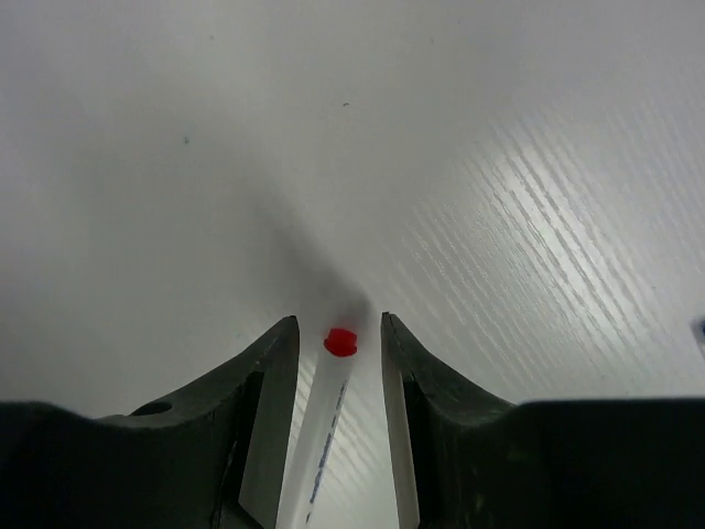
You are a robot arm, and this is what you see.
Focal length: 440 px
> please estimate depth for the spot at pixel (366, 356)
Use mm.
168 millimeters.
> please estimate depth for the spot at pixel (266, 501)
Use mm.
93 millimeters.
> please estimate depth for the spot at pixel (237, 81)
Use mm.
150 millimeters.
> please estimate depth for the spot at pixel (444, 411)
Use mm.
68 millimeters.
